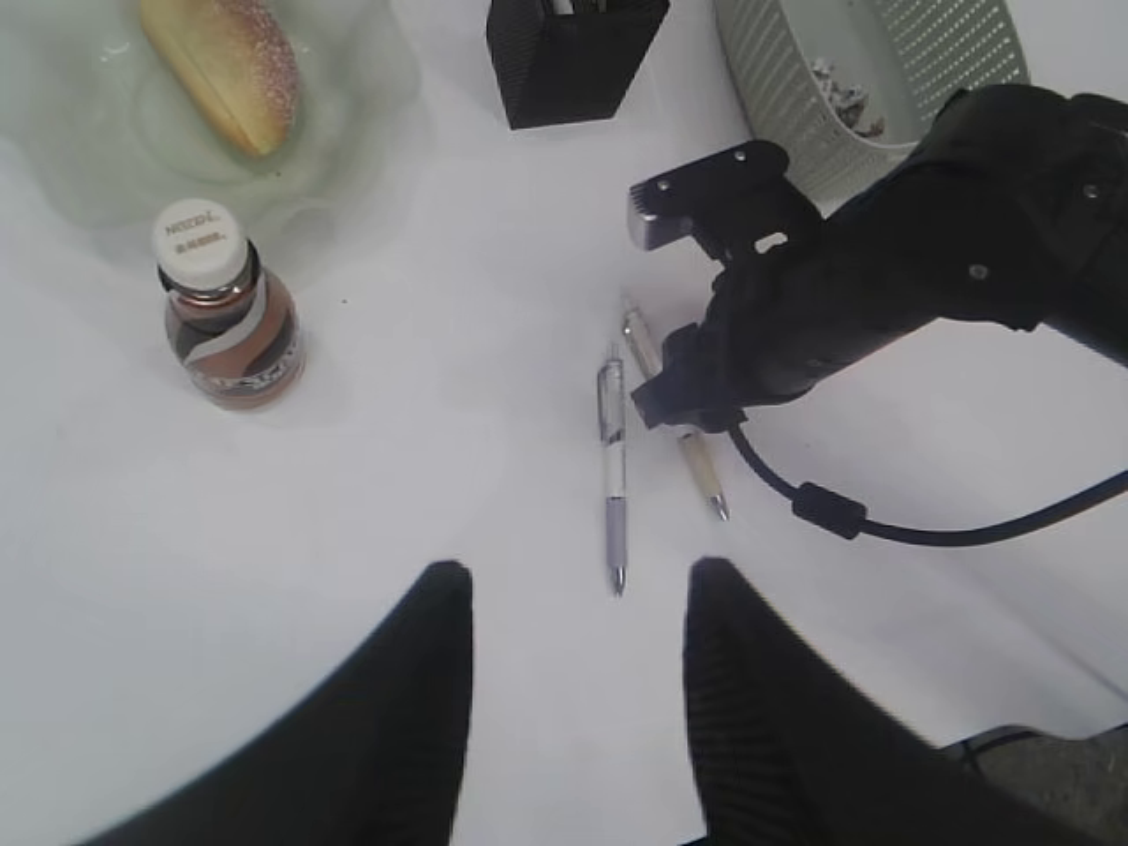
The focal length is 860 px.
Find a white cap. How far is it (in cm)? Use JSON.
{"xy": [201, 251], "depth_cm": 32.3}
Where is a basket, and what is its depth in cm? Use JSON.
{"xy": [910, 51], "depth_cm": 61.8}
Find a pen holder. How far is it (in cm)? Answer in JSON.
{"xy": [566, 69], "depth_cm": 49.7}
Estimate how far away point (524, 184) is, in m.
0.544
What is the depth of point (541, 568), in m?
0.484
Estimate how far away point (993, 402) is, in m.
0.581
